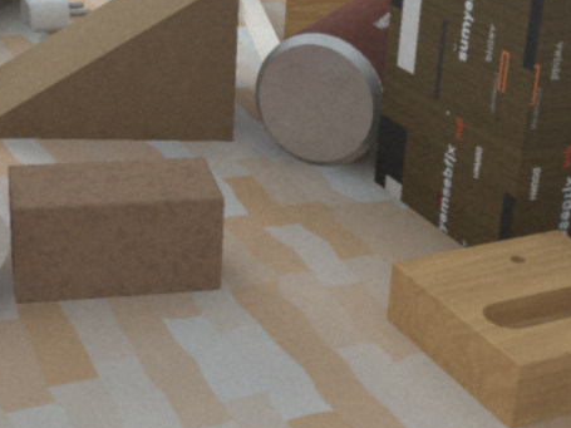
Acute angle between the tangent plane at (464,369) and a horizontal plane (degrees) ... 90
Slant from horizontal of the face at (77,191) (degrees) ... 0
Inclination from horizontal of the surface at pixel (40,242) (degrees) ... 90
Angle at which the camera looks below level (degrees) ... 25
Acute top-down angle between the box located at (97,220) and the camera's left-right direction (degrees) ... 15
